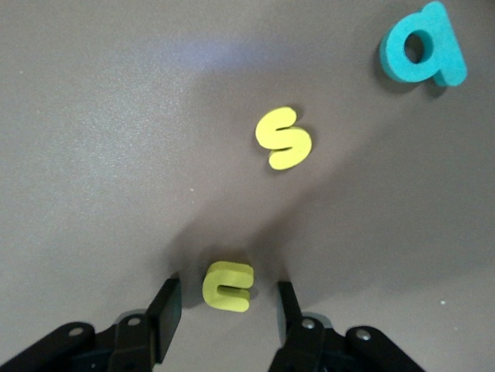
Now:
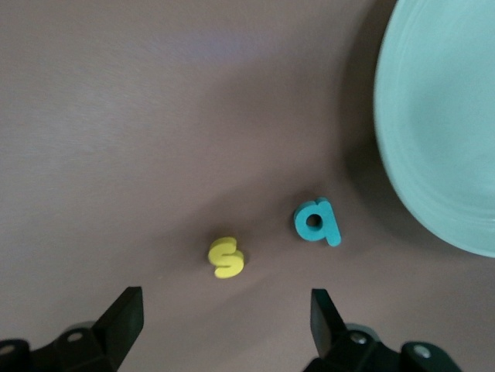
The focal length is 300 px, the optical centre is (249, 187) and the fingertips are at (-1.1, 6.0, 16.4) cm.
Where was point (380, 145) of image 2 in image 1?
out of view
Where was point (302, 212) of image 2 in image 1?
[394, 33]
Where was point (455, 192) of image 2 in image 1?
out of view
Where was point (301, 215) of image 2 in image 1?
[394, 38]
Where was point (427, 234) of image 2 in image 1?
out of view
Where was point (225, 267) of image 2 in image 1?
[283, 151]
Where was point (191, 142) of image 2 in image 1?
out of view
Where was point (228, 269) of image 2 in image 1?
[289, 152]
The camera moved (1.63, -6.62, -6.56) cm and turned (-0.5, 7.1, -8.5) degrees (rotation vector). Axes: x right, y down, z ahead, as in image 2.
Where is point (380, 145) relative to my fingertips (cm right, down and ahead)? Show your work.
Same point in image 1: out of view, so can't triangulate
Depth by eye ~ 15.0 cm
Right of the camera = (x - centre x) * depth / focal length = (380 - 249) * 15.0 / 300 = 6.5 cm
Down from the camera = (y - centre y) * depth / focal length = (145 - 187) * 15.0 / 300 = -2.1 cm
Offset = (right, down, depth) - fingertips = (6.5, -2.1, 15.0) - (-1.1, 6.0, 16.4) = (7.6, -8.1, -1.4) cm
Between the fingers? no
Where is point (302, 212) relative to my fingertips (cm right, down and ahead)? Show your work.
Same point in image 1: (394, 33)
Lens distortion: small
Without the rotation = (394, 33) rotated by (0.5, -7.1, 8.5) degrees = (371, 57)
Parallax in y = 57 - 212 = -155 px
Pixels from centre = 57 - 187 = -130 px
Depth = (focal length * move down - pixels from centre * move ahead) / parallax = (300 * (-6.62) - (-130) * (-6.56)) / (-155) = (-1986 - 852.8) / (-155) = -2838.8 / (-155) = 18.3 cm
Right of the camera = (x - centre x) * depth / focal length = (302 - 249) * 18.3 / 300 = 3.2 cm
Down from the camera = (y - centre y) * depth / focal length = (212 - 187) * 18.3 / 300 = 1.5 cm
Offset = (right, down, depth) - fingertips = (3.2, 1.5, 18.3) - (-1.1, 6.0, 16.4) = (4.3, -4.5, 1.9) cm
Between the fingers? no
